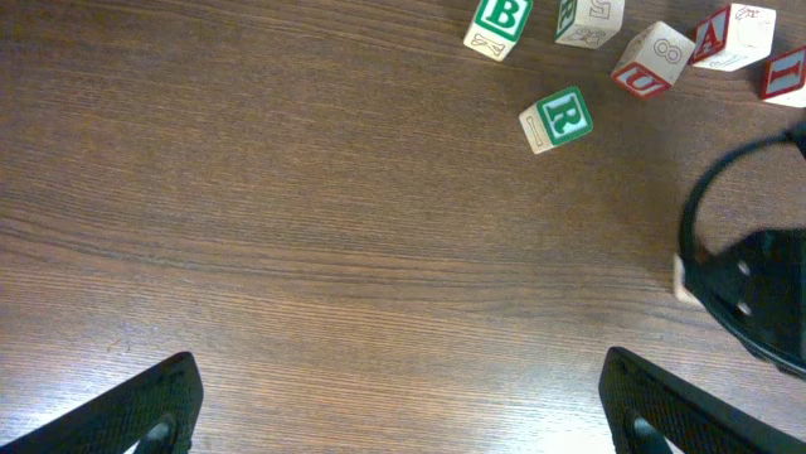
Should I advise someone starting from the bottom block seen at 556,120 to search to the right in the image for the top block seen at 734,33?

Yes

Would nudging the top block seen at 734,33 a little to the left in the camera's view make the gap between the top block seen at 734,33 and the gripper larger or smaller?

Smaller

If you slide a sheet of paper up over the printed photo from its bottom edge, which of the top block seen at 734,33 or the bottom block seen at 556,120 gets hidden first?

The bottom block

Should an alarm that triggers when the bottom block seen at 556,120 is left of the gripper in the camera view stay silent?

Yes

In OpenGL-style texture coordinates with v = 0 at the bottom of the image, which has the smaller v, the top block seen at 734,33 or the bottom block seen at 556,120?

The bottom block

